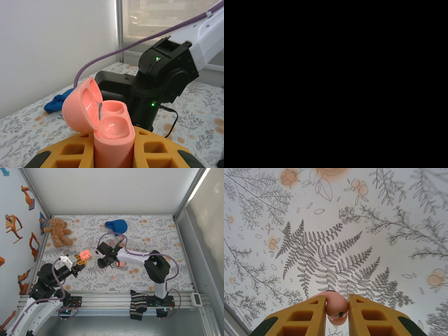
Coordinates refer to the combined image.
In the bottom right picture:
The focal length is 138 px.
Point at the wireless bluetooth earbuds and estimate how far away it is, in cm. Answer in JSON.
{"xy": [336, 309], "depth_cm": 8.4}
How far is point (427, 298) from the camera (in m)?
0.125
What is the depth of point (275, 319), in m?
0.062
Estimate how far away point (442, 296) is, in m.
0.121
